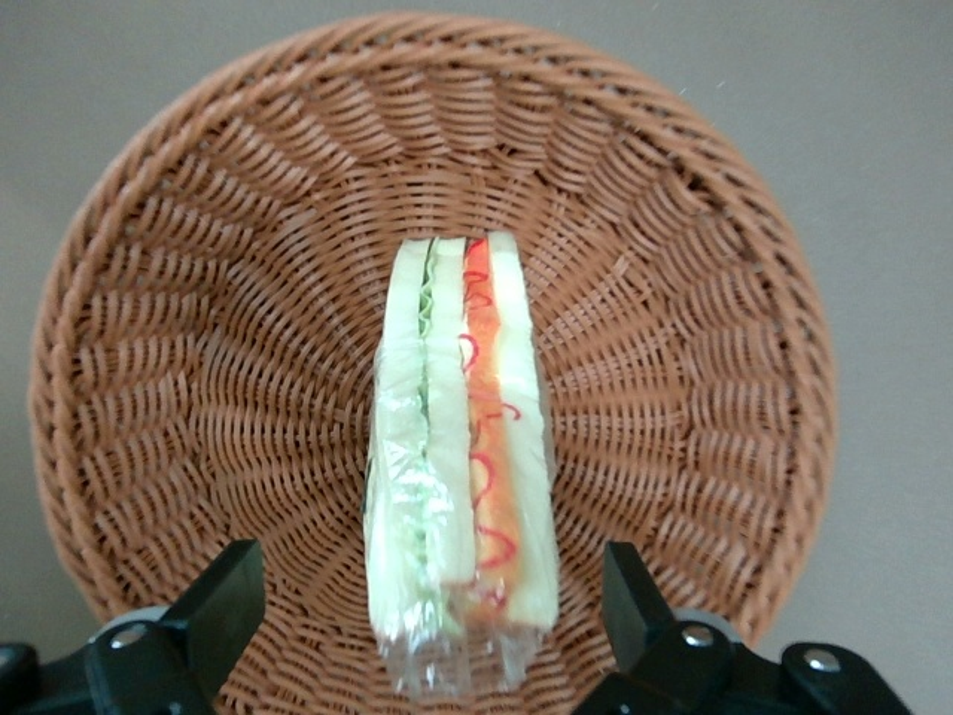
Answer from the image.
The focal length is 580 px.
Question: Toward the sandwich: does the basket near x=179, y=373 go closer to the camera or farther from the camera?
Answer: Closer

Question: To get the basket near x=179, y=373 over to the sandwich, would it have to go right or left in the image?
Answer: Right

